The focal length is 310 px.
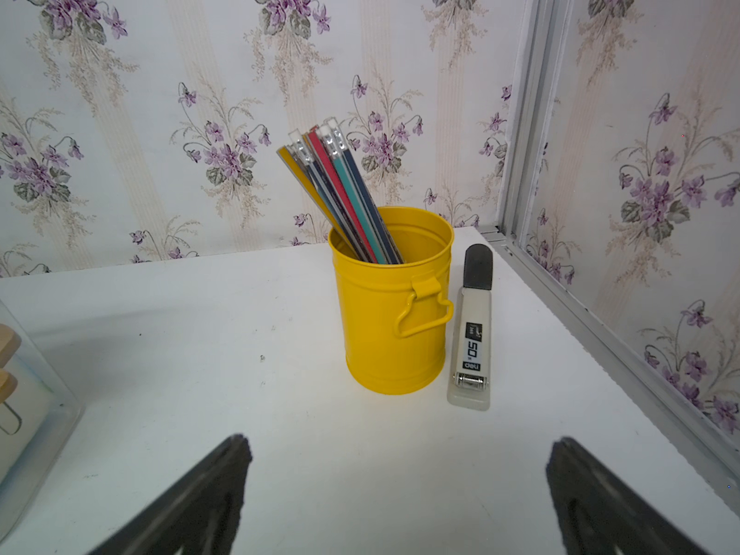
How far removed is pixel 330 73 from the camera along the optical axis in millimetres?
430

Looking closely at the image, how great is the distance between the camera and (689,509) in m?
0.174

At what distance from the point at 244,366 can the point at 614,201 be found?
44.0 centimetres

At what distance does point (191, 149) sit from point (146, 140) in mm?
54

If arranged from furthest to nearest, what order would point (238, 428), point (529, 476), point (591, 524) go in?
point (238, 428), point (529, 476), point (591, 524)

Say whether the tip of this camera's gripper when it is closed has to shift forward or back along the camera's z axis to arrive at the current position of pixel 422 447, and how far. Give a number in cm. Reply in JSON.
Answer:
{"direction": "forward", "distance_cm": 12.6}

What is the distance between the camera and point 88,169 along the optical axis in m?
0.452

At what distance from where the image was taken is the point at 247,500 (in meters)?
0.203

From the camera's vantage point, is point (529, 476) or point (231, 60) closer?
point (529, 476)

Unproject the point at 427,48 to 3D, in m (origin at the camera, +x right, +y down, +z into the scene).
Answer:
(0.081, -0.296, 0.426)

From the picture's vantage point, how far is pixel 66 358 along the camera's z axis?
0.318 m

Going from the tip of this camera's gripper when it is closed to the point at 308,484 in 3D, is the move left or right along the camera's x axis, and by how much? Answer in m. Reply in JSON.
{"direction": "left", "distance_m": 0.047}

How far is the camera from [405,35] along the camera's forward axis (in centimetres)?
41.7

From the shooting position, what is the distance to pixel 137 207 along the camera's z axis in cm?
48.0

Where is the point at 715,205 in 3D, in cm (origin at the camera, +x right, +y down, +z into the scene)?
(30.5, -5.9, 25.1)

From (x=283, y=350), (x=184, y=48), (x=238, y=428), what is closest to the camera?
(x=238, y=428)

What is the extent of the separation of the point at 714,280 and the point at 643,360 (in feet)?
0.360

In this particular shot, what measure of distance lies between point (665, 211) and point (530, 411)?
0.243 meters

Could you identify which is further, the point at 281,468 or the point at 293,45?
the point at 293,45

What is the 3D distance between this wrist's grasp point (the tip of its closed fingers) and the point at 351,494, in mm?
132

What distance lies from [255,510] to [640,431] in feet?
0.891

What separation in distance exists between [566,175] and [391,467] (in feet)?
1.380

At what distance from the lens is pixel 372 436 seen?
23.1 centimetres

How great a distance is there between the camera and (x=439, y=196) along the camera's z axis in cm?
52.9

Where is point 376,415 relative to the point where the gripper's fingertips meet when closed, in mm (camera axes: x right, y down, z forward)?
(-2, 50, 149)

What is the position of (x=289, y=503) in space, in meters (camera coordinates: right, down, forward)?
(-0.049, 0.132, 0.200)

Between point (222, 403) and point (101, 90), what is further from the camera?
point (101, 90)
